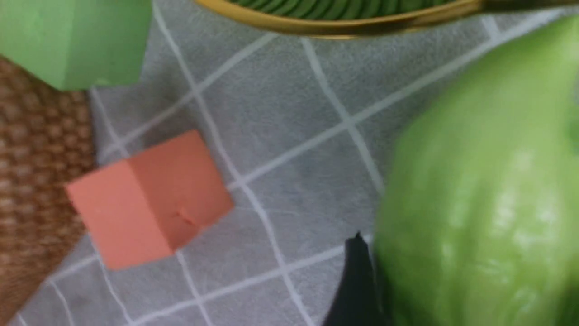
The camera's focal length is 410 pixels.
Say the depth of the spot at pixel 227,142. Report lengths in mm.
Looks like 154 mm.
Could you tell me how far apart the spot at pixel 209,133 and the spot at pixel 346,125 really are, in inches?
Close to 2.1 in.
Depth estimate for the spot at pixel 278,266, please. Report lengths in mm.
It's about 161 mm away.
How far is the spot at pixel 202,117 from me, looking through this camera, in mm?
Looks like 156 mm.
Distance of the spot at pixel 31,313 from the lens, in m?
Roughly 0.241 m from the viewpoint.
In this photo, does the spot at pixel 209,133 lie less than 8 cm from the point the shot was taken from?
no
